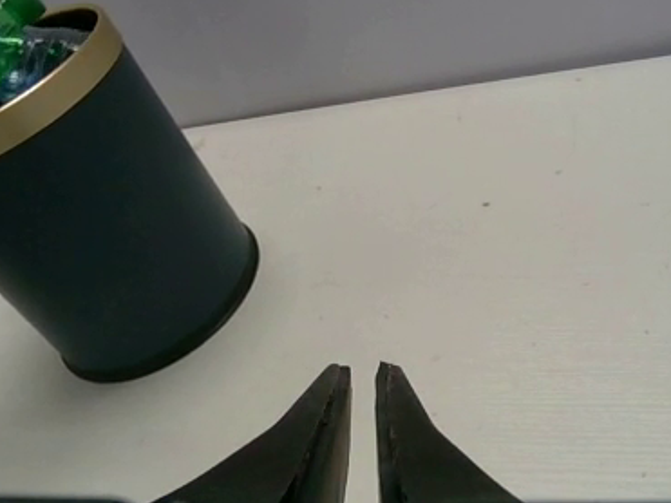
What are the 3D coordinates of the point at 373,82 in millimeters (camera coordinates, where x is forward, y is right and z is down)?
(881, 48, -205)

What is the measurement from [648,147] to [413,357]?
0.970ft

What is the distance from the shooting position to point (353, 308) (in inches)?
24.80

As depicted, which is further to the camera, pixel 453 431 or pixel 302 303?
pixel 302 303

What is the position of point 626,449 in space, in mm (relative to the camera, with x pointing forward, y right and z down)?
(433, 187, 127)

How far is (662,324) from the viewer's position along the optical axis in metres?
0.490

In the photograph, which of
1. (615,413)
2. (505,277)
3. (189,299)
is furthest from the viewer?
(189,299)

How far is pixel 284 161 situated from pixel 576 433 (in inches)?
20.19

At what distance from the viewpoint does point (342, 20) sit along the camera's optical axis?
83.7cm

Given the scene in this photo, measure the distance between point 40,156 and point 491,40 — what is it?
488 mm

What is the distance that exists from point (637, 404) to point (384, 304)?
0.775 feet

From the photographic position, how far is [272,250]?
742 mm

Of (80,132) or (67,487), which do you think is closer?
(80,132)

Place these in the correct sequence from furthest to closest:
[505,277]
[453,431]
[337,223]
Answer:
[337,223], [505,277], [453,431]

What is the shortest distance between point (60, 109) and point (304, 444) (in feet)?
1.648

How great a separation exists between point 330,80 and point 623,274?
486 millimetres

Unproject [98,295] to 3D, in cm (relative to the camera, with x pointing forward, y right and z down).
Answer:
(62.0, -20.1, 3.9)

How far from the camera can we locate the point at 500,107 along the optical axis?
2.522ft

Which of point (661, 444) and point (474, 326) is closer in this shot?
point (661, 444)

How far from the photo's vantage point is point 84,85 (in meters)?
0.555

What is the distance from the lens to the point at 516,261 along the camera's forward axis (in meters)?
0.595

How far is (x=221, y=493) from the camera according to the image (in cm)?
8.2

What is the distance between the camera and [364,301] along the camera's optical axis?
2.074 ft
